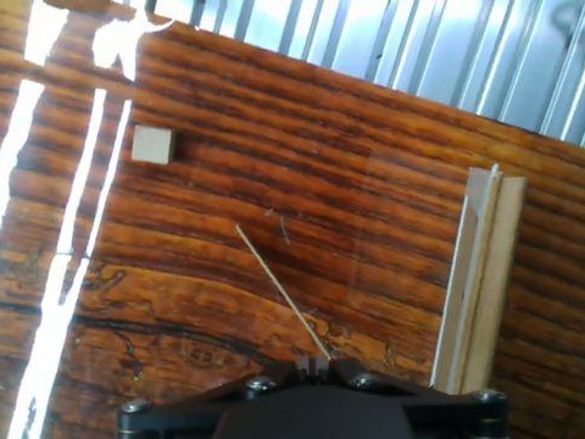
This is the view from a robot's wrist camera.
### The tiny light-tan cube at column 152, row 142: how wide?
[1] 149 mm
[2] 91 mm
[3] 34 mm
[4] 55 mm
3

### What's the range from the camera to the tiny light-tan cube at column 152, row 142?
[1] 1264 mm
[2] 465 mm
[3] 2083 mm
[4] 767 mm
2

